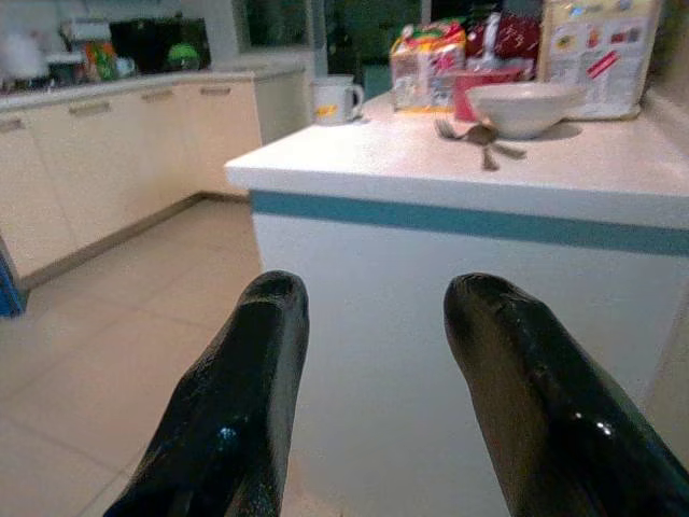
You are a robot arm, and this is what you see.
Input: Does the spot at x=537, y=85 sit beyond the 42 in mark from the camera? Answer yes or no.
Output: no
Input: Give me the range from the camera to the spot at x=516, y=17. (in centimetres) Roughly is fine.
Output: 76
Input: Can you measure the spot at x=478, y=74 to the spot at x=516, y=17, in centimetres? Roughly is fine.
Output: 16
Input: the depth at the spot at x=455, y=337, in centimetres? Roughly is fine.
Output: 10
